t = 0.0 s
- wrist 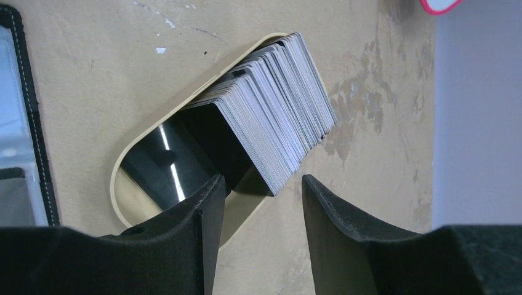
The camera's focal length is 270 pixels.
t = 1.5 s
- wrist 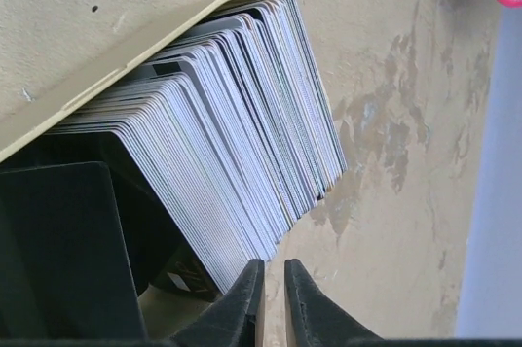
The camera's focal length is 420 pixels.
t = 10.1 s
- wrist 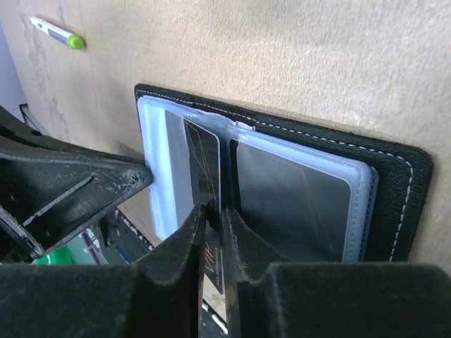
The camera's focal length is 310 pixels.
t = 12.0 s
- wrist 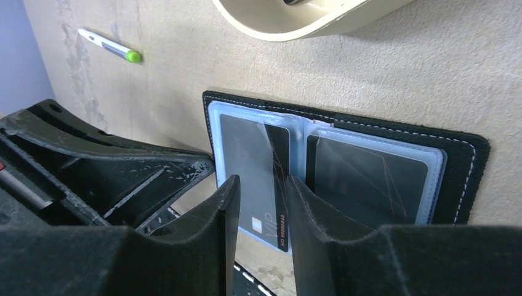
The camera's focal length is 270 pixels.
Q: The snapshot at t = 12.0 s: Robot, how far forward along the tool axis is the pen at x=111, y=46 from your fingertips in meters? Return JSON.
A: {"result_m": 0.150}
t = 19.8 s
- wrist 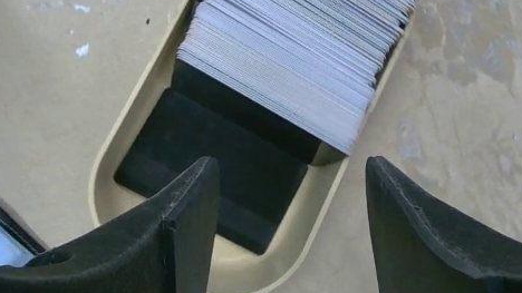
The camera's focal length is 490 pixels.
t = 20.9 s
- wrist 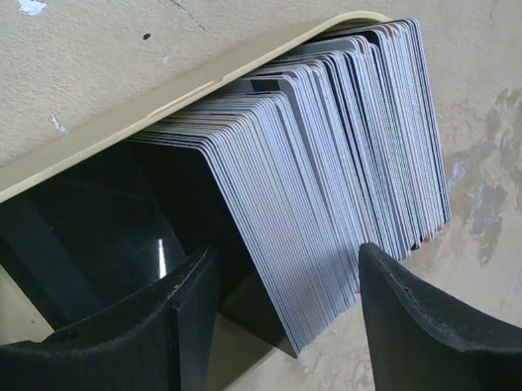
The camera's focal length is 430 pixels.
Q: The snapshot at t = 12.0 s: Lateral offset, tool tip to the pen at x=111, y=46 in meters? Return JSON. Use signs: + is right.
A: {"right_m": -0.143}
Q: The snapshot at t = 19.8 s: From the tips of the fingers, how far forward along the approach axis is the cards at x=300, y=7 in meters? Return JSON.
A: {"result_m": 0.085}
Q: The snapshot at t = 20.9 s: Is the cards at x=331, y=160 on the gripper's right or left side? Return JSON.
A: {"result": "right"}
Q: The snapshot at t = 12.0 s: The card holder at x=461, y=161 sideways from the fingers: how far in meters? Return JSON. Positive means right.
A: {"right_m": 0.074}
